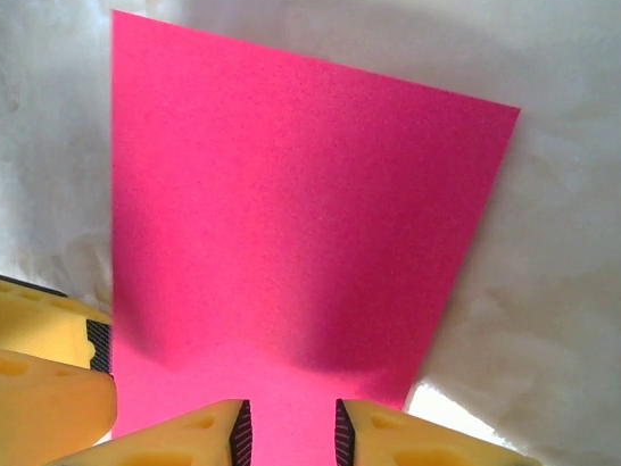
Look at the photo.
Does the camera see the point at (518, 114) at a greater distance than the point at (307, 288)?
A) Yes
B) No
B
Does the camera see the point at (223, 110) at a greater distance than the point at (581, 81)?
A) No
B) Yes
B
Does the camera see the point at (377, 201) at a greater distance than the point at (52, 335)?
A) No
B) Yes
A
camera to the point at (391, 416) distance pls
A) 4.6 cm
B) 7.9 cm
B
